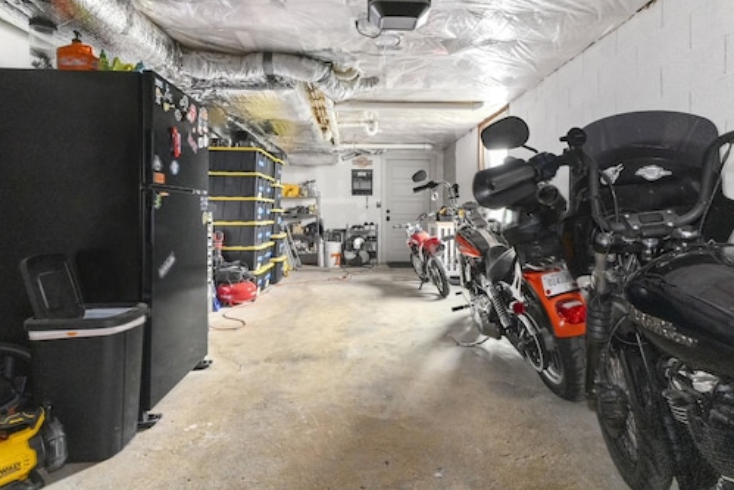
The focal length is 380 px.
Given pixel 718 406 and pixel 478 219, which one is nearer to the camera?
pixel 718 406

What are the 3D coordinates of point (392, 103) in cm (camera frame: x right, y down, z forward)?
(30, -168, 440)

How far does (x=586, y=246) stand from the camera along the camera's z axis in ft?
4.50

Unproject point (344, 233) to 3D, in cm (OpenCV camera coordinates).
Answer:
(-41, -24, 725)

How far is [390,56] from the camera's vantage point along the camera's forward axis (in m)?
3.00

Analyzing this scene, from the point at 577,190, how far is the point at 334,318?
8.65 ft

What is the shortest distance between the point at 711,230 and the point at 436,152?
6.45m

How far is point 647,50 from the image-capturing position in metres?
2.15

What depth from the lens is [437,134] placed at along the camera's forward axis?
6053 mm

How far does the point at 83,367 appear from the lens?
1457 millimetres

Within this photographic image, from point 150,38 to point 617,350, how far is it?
290 cm

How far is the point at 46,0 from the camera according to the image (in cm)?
173

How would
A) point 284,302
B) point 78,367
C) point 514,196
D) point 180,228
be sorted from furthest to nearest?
point 284,302 > point 180,228 > point 78,367 > point 514,196

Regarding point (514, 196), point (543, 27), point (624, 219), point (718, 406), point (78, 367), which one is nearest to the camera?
point (718, 406)

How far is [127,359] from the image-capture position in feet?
5.04

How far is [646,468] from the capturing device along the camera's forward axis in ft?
3.69

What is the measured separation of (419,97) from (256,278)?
2.81 meters

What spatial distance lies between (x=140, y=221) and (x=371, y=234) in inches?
216

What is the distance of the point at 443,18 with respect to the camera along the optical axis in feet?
7.72

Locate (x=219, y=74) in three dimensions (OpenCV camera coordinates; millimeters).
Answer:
(-1121, -1313, 2887)

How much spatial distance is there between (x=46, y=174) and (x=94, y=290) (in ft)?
1.79

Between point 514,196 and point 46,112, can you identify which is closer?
point 514,196
